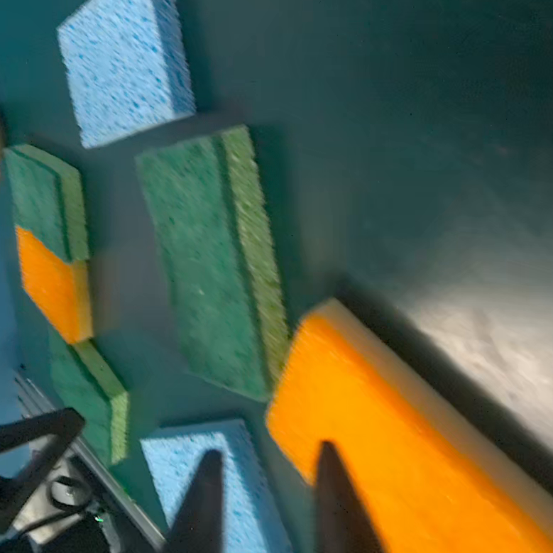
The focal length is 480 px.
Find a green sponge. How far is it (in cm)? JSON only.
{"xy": [201, 177], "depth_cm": 21.1}
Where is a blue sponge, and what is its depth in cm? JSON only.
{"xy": [121, 35], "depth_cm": 24.9}
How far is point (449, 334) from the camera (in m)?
0.162
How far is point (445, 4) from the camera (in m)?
0.140
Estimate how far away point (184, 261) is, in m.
0.237
